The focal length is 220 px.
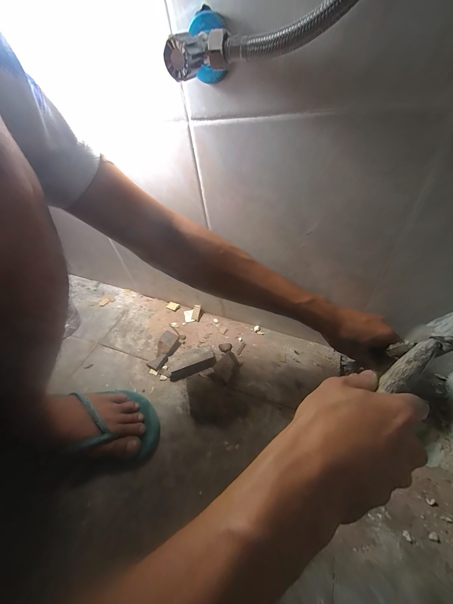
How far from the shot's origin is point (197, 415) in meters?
0.371

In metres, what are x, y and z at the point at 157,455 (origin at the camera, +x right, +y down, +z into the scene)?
(-0.106, 0.238, 0.348)

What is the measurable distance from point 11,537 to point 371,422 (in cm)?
47.5

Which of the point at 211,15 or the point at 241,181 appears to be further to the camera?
the point at 241,181

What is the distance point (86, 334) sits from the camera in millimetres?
534

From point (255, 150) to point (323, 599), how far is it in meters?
0.504

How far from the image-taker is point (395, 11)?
0.200 meters

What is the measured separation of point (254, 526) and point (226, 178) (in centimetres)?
33.3

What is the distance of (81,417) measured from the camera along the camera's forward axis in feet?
1.159

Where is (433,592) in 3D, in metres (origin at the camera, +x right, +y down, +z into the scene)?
(0.223, 0.313, 0.242)

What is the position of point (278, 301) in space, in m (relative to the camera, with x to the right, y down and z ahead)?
(0.070, -0.001, 0.303)

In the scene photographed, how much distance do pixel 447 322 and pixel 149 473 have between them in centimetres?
41.6

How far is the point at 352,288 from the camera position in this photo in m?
0.329

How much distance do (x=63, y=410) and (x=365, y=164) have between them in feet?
1.724

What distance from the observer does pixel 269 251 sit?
13.55 inches

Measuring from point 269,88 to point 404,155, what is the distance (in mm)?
142

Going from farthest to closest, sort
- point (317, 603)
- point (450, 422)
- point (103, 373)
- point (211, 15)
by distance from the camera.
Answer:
point (103, 373) > point (450, 422) > point (317, 603) > point (211, 15)

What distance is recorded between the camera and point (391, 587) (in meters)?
0.248

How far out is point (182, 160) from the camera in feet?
0.995

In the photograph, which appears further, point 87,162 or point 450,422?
point 450,422

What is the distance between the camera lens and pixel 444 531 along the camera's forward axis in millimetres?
271

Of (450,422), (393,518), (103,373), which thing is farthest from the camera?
(103,373)

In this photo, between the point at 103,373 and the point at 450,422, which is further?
the point at 103,373
